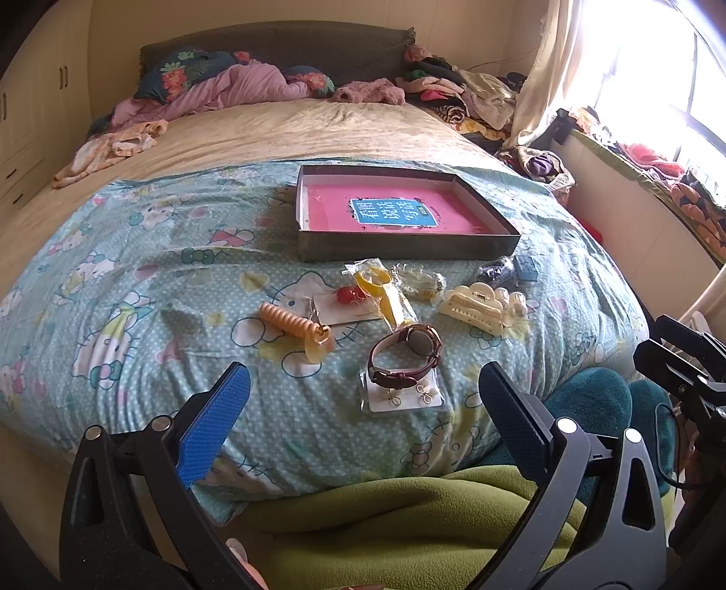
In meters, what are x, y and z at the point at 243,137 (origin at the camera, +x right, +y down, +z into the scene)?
(-0.350, -0.449, 0.686)

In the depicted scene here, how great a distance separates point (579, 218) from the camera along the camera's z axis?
1.418 m

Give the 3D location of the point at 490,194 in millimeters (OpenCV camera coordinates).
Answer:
(289, -214, 558)

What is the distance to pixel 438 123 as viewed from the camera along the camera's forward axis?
1104mm

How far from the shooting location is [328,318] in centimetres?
26.6

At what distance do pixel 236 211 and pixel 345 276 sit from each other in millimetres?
215

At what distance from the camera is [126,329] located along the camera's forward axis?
0.711 feet

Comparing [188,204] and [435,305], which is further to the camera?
[188,204]

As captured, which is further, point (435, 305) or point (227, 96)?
point (227, 96)

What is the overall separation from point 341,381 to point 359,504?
0.373 feet

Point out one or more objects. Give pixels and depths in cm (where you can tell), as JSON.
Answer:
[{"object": "shallow grey box", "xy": [409, 248], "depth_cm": 32.4}, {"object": "brown watch", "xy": [405, 356], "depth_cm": 25.5}, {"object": "bag", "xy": [379, 284], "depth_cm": 27.6}, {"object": "earring card", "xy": [404, 397], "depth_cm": 22.1}, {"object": "orange spiral hair tie", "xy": [295, 325]}]

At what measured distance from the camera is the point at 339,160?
22.19 inches

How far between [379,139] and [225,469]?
860 mm

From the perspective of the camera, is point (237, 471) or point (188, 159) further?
point (188, 159)

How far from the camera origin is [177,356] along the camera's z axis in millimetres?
216

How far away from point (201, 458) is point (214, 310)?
21.3 centimetres

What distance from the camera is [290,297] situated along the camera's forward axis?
0.923 ft

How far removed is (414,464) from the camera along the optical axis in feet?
0.725
